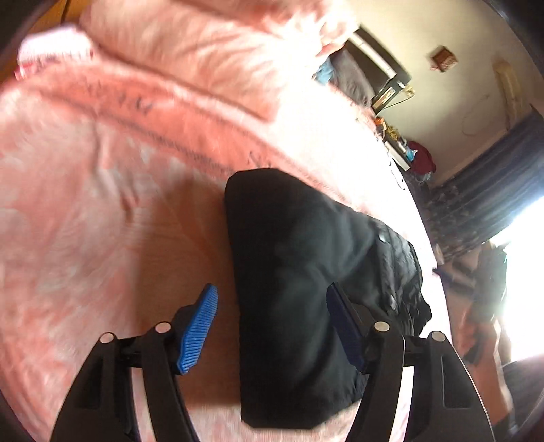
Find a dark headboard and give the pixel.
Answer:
(377, 65)

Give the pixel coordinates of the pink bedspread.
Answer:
[85, 211]

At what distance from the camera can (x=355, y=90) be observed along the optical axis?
1102 mm

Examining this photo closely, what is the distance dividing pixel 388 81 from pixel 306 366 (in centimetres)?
197.8

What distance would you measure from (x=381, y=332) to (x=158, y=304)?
0.17 metres

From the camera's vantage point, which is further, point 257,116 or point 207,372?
point 257,116

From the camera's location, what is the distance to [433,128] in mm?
1538

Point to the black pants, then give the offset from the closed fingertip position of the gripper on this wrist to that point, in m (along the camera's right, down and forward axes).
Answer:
(299,272), offset (0.023, 0.000, 0.041)

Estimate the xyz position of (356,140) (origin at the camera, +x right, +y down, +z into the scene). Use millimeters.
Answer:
(336, -359, 726)

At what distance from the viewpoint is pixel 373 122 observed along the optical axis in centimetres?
121.3

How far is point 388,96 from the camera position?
1320mm

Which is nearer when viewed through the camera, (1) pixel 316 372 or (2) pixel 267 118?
(1) pixel 316 372

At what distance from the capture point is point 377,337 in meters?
0.07

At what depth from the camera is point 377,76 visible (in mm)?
1185

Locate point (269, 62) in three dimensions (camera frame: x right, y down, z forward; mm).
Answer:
(-4, -323, 305)

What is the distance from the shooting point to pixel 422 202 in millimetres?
2255

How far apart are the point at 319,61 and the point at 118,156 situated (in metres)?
0.75

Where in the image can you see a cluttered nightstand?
(401, 150)

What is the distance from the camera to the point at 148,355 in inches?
2.15

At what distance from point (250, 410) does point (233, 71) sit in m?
0.48

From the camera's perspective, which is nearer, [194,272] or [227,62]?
[194,272]
